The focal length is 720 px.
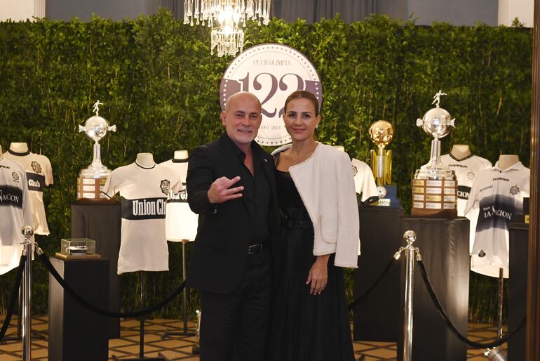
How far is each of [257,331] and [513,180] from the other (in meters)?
3.09

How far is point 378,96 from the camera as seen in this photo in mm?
6656

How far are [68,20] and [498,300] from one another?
8.39 metres

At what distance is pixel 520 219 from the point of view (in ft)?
14.0

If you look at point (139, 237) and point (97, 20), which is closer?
point (139, 237)

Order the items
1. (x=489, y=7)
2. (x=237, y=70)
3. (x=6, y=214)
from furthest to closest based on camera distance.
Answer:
(x=489, y=7) → (x=237, y=70) → (x=6, y=214)

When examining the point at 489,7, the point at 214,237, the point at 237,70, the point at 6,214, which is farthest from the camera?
the point at 489,7

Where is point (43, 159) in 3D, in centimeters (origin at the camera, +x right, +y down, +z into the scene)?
(-201, -18, 638)

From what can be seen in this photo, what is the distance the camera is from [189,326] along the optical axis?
6359mm

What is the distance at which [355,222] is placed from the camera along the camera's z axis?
323cm

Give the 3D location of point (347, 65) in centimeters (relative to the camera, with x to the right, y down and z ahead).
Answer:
(72, -106, 667)

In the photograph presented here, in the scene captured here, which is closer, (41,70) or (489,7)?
(41,70)

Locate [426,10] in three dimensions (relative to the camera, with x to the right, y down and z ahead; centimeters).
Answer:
(237, -258, 1091)

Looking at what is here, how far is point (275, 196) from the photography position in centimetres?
312

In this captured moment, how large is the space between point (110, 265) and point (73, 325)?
69.5 inches

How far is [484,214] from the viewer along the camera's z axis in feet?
18.1

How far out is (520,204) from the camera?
5418 mm

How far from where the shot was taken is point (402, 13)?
37.0 feet

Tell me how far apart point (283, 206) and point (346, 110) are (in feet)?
11.6

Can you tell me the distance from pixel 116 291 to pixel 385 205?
7.37ft

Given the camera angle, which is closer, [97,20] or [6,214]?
[6,214]

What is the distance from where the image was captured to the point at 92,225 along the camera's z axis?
559cm

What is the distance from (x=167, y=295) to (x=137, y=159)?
5.25 feet
